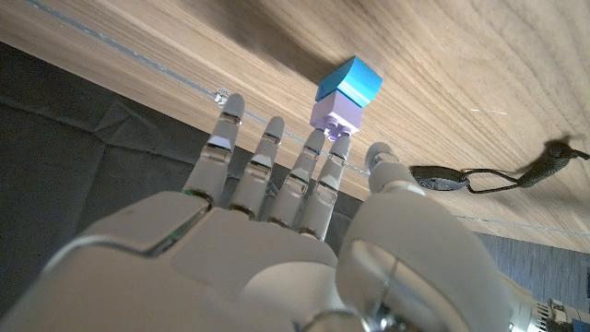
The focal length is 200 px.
need distance the point at (529,149) to the blue lego block at (351,82) Roughly 19.0cm
What's the distance to the blue lego block at (351,82) from the camera position? Roughly 14.6cm
Is the point at (533,59) or the point at (529,149) the nearer one? The point at (533,59)
I need to know: is the point at (167,30) over 50cm from the camera? Reply YES or NO. NO
Compute the depth of the point at (499,60) in camera coordinates. Roughly 12.3cm
I need to know: is the point at (538,254) over 100cm from the camera? Reply YES or NO. YES
What distance is the point at (375,81) from the camera at? Roughly 15.3cm
